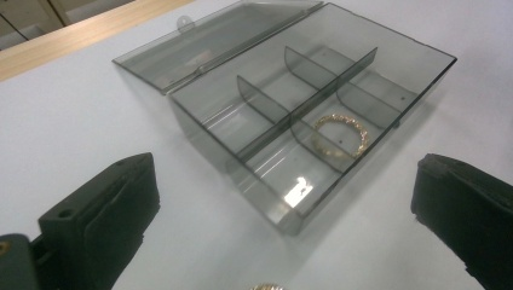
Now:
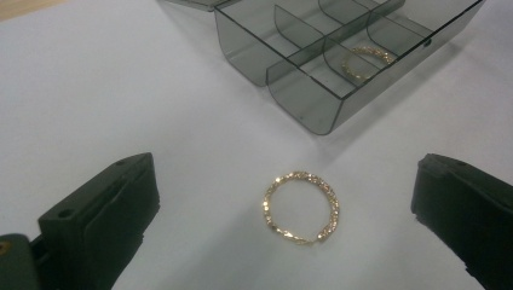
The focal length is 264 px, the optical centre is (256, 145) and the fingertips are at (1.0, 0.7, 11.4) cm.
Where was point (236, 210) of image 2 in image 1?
out of view
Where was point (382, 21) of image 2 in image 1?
[351, 84]
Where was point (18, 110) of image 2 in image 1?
out of view
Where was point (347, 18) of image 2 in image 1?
[317, 81]
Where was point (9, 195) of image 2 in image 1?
out of view
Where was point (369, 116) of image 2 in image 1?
[343, 199]
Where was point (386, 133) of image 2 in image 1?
[361, 222]
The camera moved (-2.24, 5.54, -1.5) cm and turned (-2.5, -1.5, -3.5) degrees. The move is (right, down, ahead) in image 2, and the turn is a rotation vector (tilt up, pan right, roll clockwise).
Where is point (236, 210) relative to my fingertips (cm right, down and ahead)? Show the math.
Match in image 1: out of view, so can't triangulate
Depth by eye ~ 15.4 cm
Right of the camera = (x - centre x) * depth / focal length = (236 - 256) * 15.4 / 264 = -1.2 cm
Down from the camera = (y - centre y) * depth / focal length = (210 - 145) * 15.4 / 264 = 3.8 cm
From the fingertips = (right, down, depth) - fingertips = (-1.2, 3.8, 15.4) - (1.0, 0.7, 11.4) = (-2.2, 3.1, 4.0) cm
If I closed now, would that point be between the fingertips? no
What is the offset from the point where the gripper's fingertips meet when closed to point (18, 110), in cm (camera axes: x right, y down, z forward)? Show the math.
Match in image 1: out of view, so can't triangulate
Depth by eye ~ 19.4 cm
Right of the camera ~ -17.7 cm
Down from the camera ~ -2.6 cm
From the fingertips = (right, down, depth) - fingertips = (-17.7, -2.6, 19.4) - (1.0, 0.7, 11.4) = (-18.7, -3.3, 8.0) cm
If I closed now, would that point be between the fingertips? no
